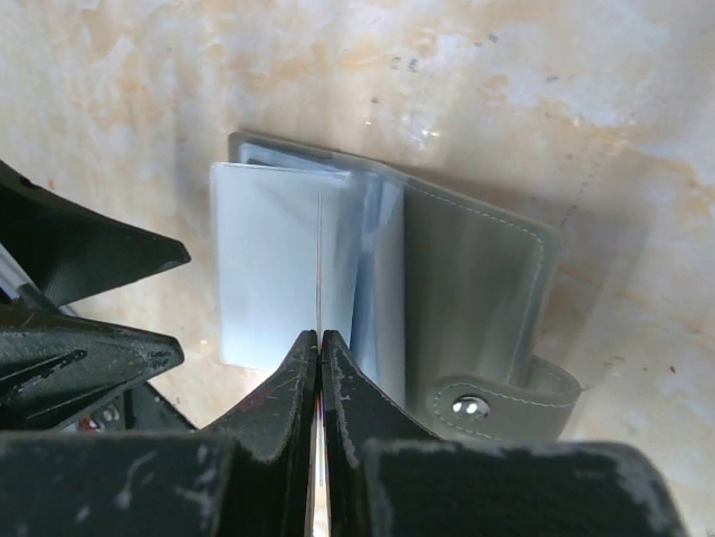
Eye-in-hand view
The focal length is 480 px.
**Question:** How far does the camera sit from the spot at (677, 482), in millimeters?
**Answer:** Somewhere near 153 millimeters.

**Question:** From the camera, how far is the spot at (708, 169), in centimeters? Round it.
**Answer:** Close to 13 centimeters.

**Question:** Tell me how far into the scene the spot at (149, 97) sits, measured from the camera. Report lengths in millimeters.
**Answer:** Close to 263 millimeters.

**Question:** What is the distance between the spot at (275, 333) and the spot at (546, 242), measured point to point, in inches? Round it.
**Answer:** ~5 inches

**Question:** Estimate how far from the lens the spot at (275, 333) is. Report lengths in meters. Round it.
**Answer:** Approximately 0.21 meters.

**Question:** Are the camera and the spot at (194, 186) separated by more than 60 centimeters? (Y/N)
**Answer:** N

